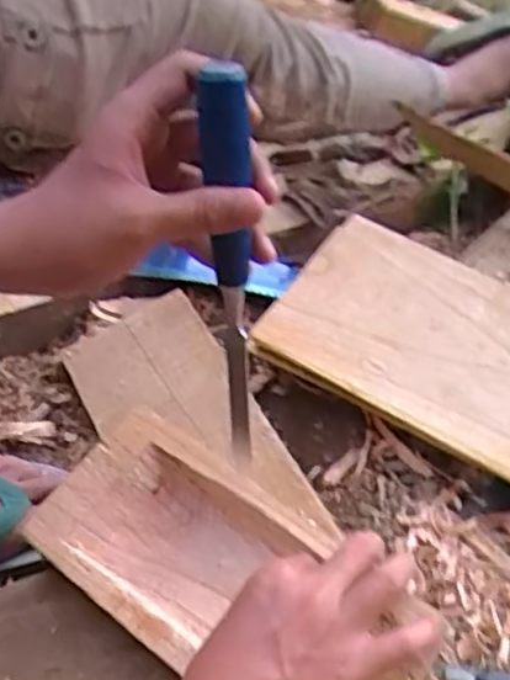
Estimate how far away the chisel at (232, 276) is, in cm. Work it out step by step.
Opposite edges: (220, 61), (243, 462)
Real span ≈ 22.4 cm
Span in pixels = √((243 - 220)² + (462 - 61)²) = 402 px
Focal length ≈ 760 px
Distance = focal length · real span / span in pixels = 760 · 22.4 / 402 = 42.3 cm
